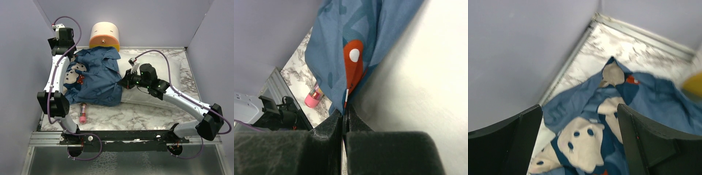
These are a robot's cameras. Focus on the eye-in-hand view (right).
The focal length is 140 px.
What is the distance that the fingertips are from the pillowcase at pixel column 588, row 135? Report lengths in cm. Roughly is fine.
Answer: 19 cm
